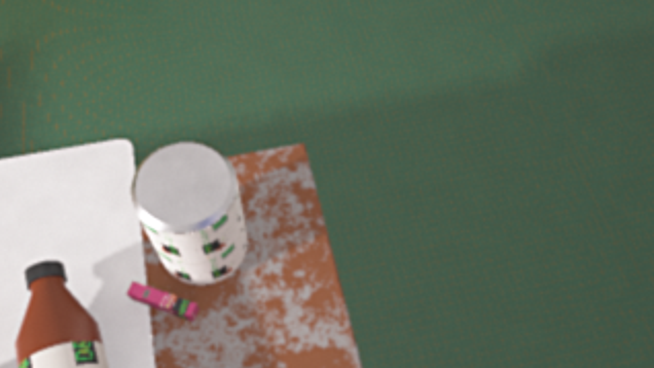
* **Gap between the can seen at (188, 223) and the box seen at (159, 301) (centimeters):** 1.7 centimetres
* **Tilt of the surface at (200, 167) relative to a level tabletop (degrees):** 0 degrees
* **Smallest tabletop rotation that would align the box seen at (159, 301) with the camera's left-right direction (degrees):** 18 degrees
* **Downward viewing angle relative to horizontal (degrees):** 61 degrees
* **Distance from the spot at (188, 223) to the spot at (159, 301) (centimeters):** 10.2 centimetres
